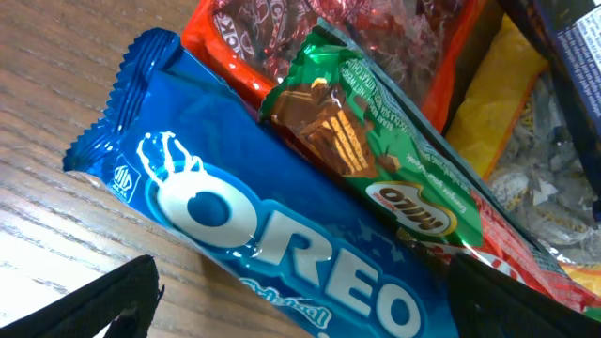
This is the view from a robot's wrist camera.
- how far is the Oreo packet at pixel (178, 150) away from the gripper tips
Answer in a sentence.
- From the end effector fingertips to the Oreo packet at pixel (178, 150) it is 2.1 in.
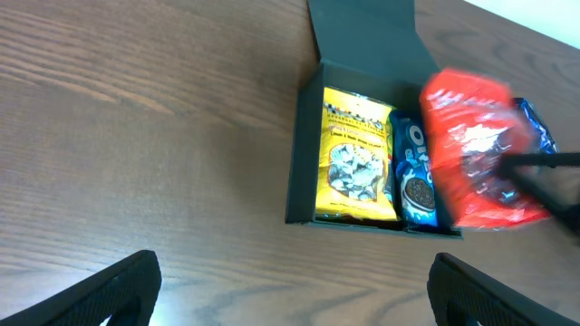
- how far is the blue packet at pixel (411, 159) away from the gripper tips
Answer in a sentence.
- From the end effector fingertips to the blue packet at pixel (411, 159) it is 13.4 in.
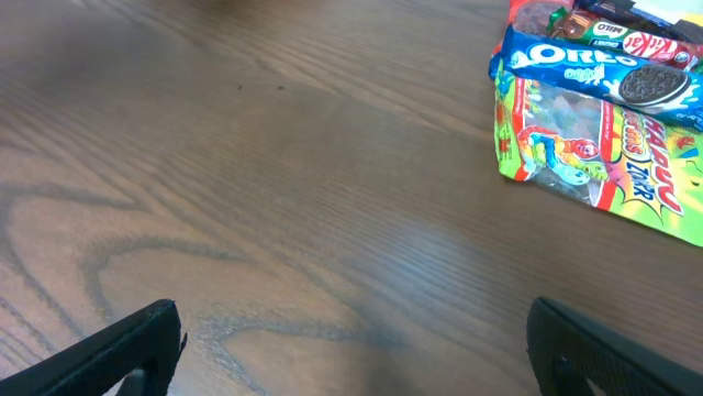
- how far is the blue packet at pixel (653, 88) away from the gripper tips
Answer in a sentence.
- From the end effector fingertips to the blue packet at pixel (653, 88) it is 13.8 in.
